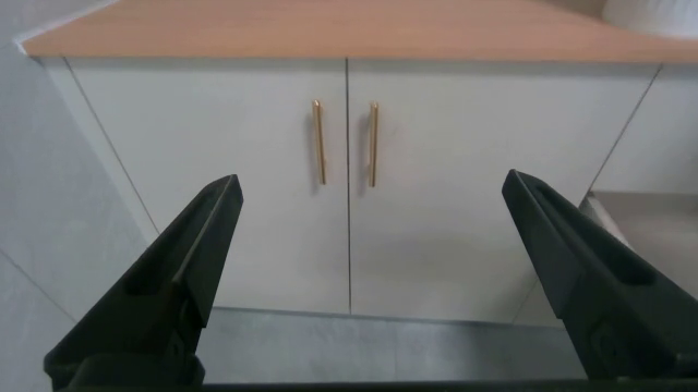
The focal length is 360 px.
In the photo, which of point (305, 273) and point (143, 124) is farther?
point (305, 273)

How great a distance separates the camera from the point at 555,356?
96.6cm

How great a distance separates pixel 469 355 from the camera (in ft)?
3.211

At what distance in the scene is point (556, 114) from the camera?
50.8cm

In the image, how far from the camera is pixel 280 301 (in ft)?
3.032

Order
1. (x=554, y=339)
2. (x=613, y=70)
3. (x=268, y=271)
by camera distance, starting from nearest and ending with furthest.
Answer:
(x=613, y=70)
(x=268, y=271)
(x=554, y=339)

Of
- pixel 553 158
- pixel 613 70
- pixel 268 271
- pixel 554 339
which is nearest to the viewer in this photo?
pixel 613 70

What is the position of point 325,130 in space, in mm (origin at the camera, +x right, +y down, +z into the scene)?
(-34, -107, 553)

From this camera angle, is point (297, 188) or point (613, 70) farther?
point (297, 188)

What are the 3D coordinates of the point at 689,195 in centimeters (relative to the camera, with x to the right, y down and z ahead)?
(59.3, -0.6, 60.7)

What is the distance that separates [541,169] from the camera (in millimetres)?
578

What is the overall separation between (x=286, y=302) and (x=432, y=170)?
0.549 meters

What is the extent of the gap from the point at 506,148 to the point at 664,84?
0.683 feet

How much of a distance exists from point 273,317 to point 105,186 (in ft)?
2.029

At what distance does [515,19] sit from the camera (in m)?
0.603

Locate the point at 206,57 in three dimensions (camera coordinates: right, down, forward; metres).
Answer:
(-0.189, -0.191, 0.476)

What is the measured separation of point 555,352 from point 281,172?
35.85 inches

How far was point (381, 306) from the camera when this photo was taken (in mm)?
920

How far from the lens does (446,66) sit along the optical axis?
467mm

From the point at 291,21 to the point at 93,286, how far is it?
0.583m

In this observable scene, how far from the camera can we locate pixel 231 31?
0.540 meters

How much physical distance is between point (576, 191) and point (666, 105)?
17.4 centimetres

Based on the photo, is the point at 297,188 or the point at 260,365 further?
the point at 260,365
